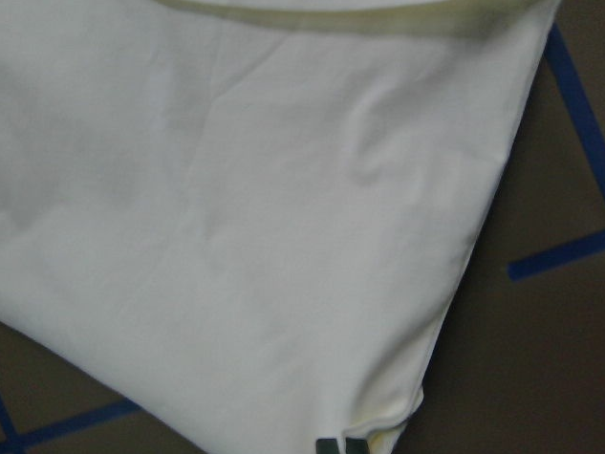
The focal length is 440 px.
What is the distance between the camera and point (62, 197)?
0.268 metres

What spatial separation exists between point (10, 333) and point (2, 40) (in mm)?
184

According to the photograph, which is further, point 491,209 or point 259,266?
point 259,266

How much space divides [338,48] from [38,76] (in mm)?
181

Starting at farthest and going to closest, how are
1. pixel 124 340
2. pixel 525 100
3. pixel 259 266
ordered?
1. pixel 124 340
2. pixel 259 266
3. pixel 525 100

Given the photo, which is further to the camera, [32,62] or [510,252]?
[32,62]

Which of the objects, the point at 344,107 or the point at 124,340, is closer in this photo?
the point at 344,107

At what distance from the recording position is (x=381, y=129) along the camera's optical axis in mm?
224

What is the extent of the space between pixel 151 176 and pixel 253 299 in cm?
9.2

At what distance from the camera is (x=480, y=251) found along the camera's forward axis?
0.221m

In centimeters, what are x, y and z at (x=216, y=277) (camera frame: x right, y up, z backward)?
(-4.9, -2.9, -25.2)

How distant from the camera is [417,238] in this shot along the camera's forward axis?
22.3 centimetres

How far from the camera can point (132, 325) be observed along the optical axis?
0.265 meters

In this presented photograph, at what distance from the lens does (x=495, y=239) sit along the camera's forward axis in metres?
0.219

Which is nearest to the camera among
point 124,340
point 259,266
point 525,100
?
point 525,100

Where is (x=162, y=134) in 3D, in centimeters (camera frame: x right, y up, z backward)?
(-8.0, 5.3, -25.1)

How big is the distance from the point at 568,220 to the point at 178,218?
20.3cm

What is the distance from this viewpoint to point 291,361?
24.0cm

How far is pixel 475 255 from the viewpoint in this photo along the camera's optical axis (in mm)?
222

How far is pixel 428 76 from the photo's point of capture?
0.712 feet

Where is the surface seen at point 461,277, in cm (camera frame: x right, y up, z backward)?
(8.0, -2.6, -22.2)

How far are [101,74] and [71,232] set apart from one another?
9.6cm
